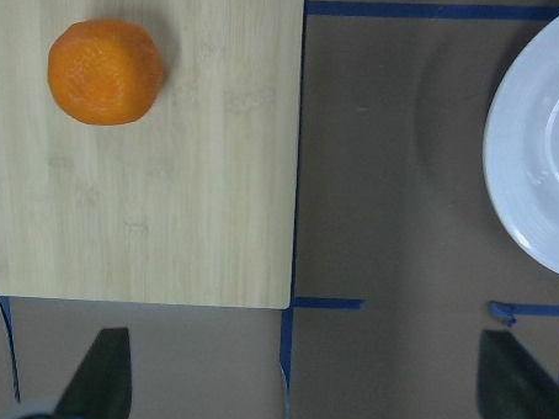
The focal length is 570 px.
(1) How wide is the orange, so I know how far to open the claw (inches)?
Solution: approx. 2.9 in
